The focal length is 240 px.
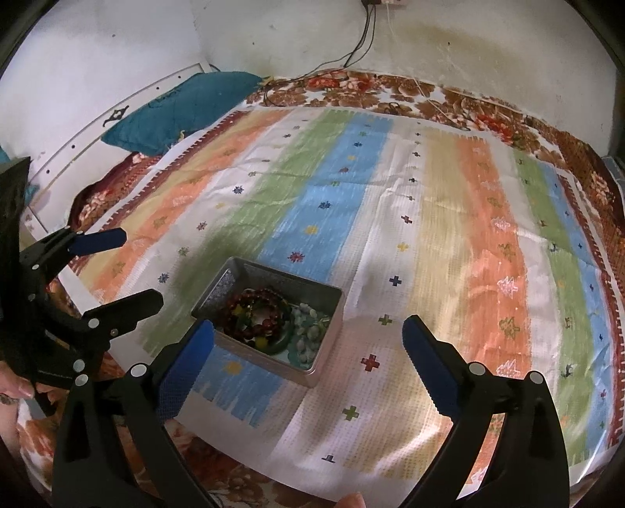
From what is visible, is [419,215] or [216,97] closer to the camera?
[419,215]

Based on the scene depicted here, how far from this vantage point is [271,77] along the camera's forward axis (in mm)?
903

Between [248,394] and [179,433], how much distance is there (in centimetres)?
10.0

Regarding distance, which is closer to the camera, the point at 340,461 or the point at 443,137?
the point at 340,461

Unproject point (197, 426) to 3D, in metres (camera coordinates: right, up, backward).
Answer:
(-0.124, -0.185, -0.190)

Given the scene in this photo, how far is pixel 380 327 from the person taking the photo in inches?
10.41

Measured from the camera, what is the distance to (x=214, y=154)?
0.586 m

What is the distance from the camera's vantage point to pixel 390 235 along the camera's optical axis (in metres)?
0.347

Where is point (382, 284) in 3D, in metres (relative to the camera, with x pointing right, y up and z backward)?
(0.091, -0.038, -0.300)

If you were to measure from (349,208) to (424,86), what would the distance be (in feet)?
2.395

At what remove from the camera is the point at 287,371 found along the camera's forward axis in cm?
20.1

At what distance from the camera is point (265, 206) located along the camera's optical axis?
42.3cm

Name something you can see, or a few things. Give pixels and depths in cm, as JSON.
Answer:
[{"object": "small grey metal tin", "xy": [273, 363], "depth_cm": 20.1}]

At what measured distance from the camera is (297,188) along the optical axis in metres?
0.446

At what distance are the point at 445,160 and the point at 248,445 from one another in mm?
623

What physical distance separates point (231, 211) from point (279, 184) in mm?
111

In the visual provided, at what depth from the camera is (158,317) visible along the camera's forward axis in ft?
0.952

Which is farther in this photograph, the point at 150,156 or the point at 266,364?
the point at 150,156
